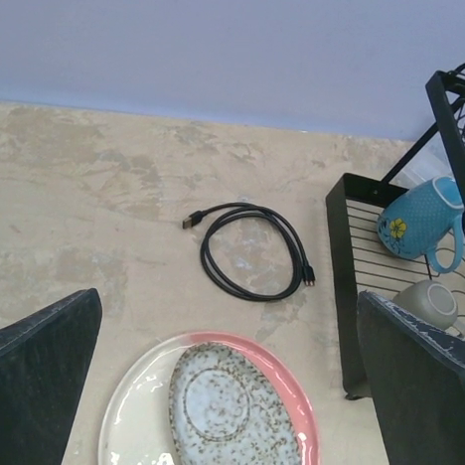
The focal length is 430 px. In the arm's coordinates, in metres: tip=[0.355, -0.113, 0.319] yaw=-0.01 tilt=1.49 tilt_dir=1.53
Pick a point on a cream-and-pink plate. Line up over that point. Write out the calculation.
Cream-and-pink plate: pixel (135, 435)
Spot straight below the gripper: (130, 448)
Offset right in the picture ≈ 0.003 m
Offset up in the picture ≈ 0.010 m
Picture right, in the arm's axes = (cos(yaw), sin(yaw)) = (cos(-0.01), sin(-0.01)) = (1.000, -0.010)
Picture up, in the arm's axes = (-sin(yaw), cos(yaw)) = (0.010, 1.000)
Move = offset right * picture right + offset up * picture up = 0.003 * (1.000, -0.010) + 0.010 * (0.010, 1.000) = (0.003, 0.010) m
Target = tip + move = (0.355, -0.113) + (0.003, 0.010) = (0.358, -0.103) m
Length of the move = sqrt(0.003^2 + 0.010^2) = 0.010 m
Lined up before the move (within 0.02 m)? 0.010 < 0.02, so yes
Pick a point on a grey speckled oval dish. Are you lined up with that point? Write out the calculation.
Grey speckled oval dish: pixel (229, 415)
Spot straight below the gripper: (130, 448)
Offset right in the picture ≈ 0.088 m
Offset up in the picture ≈ 0.032 m
Picture right, in the arm's axes = (cos(yaw), sin(yaw)) = (cos(-0.01), sin(-0.01)) = (1.000, -0.010)
Picture up, in the arm's axes = (-sin(yaw), cos(yaw)) = (0.010, 1.000)
Move = offset right * picture right + offset up * picture up = 0.088 * (1.000, -0.010) + 0.032 * (0.010, 1.000) = (0.088, 0.031) m
Target = tip + move = (0.355, -0.113) + (0.088, 0.031) = (0.443, -0.082) m
Length of the move = sqrt(0.088^2 + 0.031^2) = 0.093 m
Lined up (within 0.02 m)? 0.093 >= 0.02, so no
